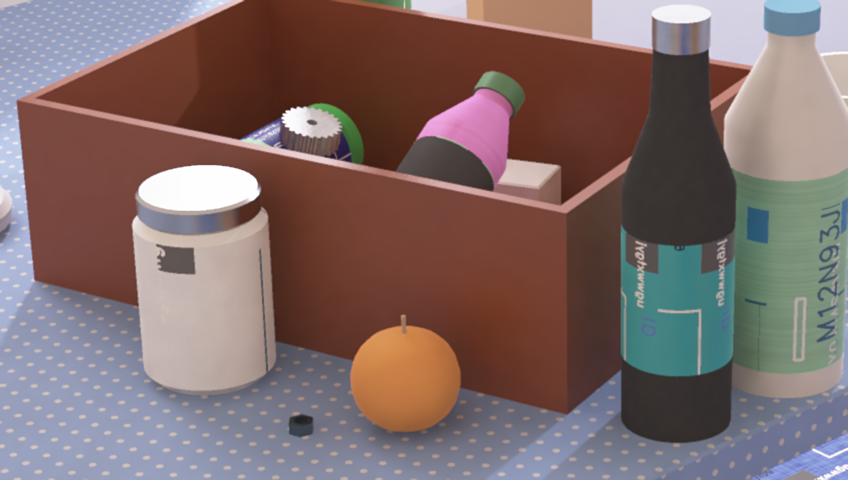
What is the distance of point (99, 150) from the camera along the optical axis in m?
1.464

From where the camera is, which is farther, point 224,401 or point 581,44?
point 581,44

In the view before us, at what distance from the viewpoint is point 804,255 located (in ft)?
4.342

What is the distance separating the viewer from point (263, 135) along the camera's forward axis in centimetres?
157.7

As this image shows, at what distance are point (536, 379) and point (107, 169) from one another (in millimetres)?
302

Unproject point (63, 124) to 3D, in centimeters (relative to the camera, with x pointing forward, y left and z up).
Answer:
(147.3, 21.7, 6.9)

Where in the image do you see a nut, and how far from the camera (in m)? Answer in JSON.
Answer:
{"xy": [301, 425], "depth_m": 1.329}

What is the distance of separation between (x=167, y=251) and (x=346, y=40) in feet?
1.168

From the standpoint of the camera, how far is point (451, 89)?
162.5 centimetres

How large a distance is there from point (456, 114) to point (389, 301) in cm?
14.9

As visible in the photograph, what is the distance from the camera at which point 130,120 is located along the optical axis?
144.8 cm

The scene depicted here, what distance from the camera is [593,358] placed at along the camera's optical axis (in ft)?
4.466

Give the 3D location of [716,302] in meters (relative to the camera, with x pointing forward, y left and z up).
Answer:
(1.286, -0.154, -0.033)

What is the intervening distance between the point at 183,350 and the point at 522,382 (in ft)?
0.621

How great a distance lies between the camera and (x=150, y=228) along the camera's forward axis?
4.436ft

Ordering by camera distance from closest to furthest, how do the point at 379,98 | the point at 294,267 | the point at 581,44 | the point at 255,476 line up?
the point at 255,476 → the point at 294,267 → the point at 581,44 → the point at 379,98

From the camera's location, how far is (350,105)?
5.496ft

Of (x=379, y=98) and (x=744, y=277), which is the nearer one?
(x=744, y=277)
